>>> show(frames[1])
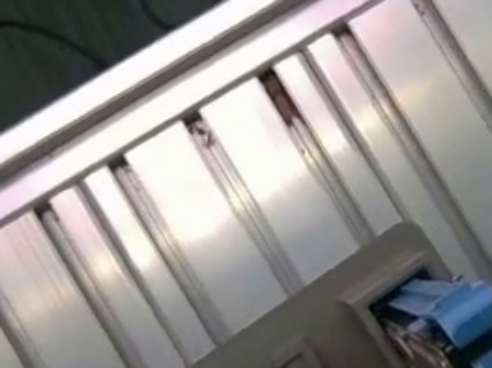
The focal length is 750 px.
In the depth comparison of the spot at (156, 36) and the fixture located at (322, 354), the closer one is the fixture located at (322, 354).
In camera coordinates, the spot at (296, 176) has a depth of 34 cm.
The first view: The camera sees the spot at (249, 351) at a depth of 33 cm.
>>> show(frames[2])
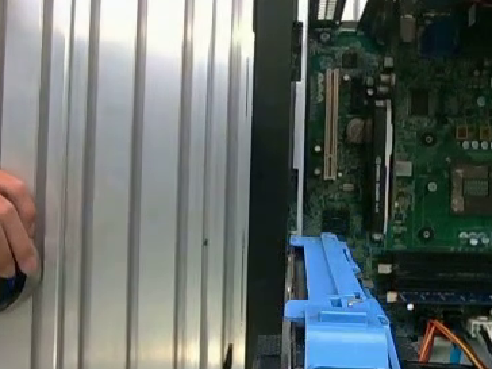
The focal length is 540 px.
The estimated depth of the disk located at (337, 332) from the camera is 12 cm.
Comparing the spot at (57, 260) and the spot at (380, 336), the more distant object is the spot at (57, 260).
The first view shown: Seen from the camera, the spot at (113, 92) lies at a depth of 35 cm.
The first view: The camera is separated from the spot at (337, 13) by 35 cm.
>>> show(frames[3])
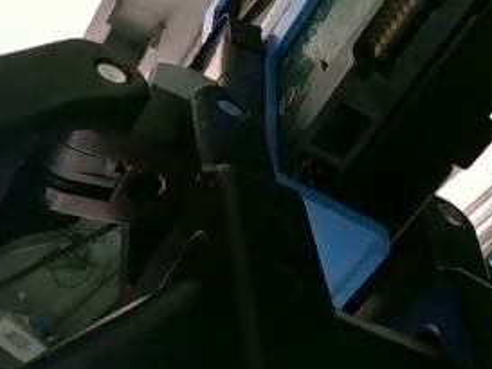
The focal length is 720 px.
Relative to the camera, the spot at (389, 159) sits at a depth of 13 cm.
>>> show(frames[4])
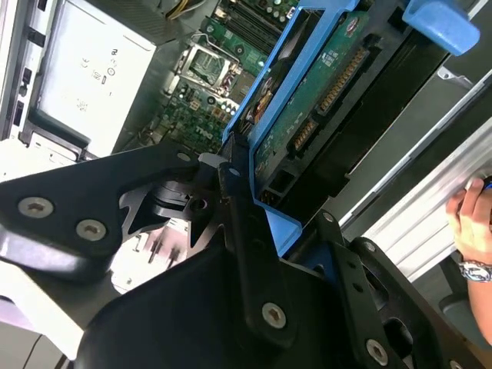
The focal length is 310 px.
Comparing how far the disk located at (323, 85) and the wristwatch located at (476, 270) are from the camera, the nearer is the disk.
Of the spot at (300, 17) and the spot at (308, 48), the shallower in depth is the spot at (308, 48).
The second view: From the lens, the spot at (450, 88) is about 41 cm away.
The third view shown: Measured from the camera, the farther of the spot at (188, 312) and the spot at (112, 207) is the spot at (112, 207).
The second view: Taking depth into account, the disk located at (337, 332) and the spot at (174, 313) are 35 cm apart.
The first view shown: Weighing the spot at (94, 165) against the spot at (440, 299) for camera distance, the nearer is the spot at (440, 299).
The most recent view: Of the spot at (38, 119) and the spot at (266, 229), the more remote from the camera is the spot at (38, 119).
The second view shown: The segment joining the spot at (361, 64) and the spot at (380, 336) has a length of 33 cm.
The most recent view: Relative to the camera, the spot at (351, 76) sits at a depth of 11 cm.
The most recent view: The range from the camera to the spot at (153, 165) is 10 cm.
